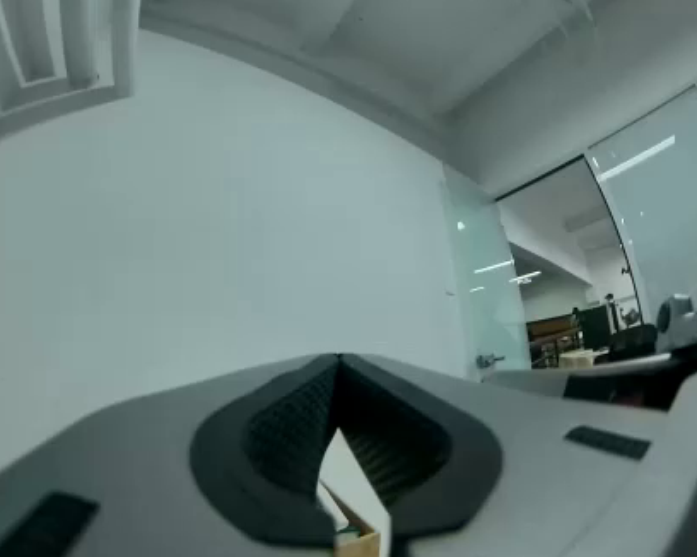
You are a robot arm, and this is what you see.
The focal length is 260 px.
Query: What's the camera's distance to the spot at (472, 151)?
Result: Close to 2.23 m.
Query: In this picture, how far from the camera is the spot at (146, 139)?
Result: Maybe 0.69 m.
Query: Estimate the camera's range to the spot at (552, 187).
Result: Approximately 3.94 m.
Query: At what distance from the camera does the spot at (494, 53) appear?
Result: I'd estimate 1.61 m.
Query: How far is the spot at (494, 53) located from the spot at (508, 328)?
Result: Somewhere around 2.33 m.
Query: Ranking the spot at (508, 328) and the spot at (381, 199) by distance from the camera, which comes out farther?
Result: The spot at (508, 328) lies farther out.
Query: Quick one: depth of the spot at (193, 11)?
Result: Estimated at 0.96 m.
